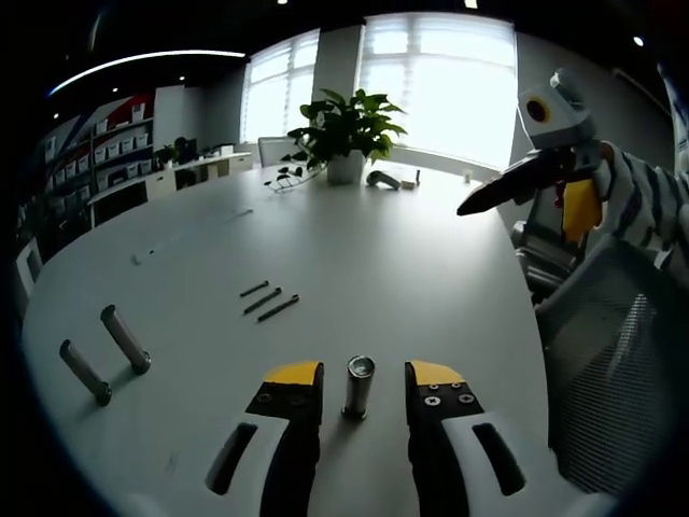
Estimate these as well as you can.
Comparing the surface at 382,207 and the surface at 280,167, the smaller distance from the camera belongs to the surface at 382,207.
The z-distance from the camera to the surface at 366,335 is 0.204 m.
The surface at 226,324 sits 0.191 m from the camera.
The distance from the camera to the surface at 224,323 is 0.192 m.
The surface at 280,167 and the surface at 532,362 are 1.322 m apart.
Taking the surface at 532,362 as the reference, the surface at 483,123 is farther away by 1.538 m.
